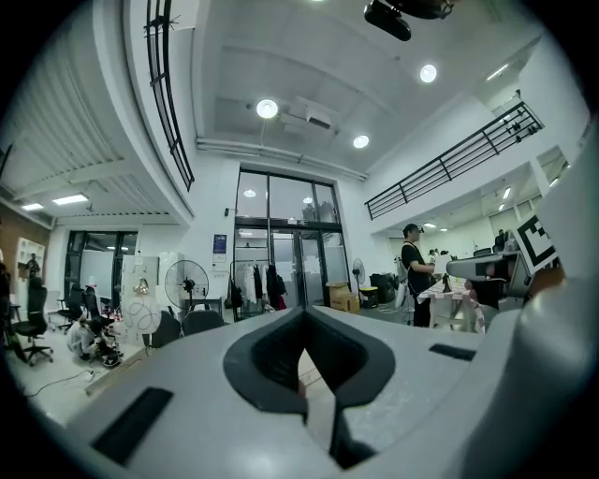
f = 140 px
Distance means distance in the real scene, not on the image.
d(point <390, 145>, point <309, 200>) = 3.80 m
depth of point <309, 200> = 4.87 m
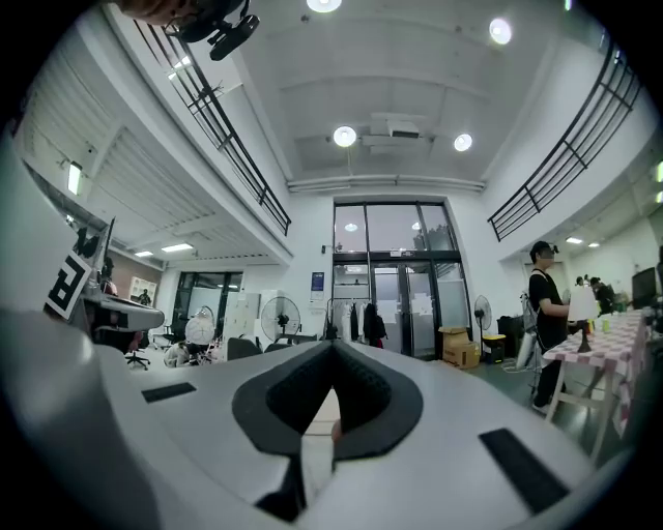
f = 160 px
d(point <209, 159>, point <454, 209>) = 5.65 m
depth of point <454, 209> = 3.88 m
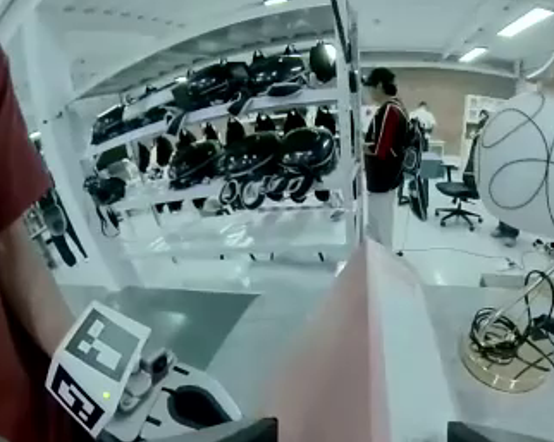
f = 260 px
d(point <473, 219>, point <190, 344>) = 3.55 m
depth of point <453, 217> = 3.04 m
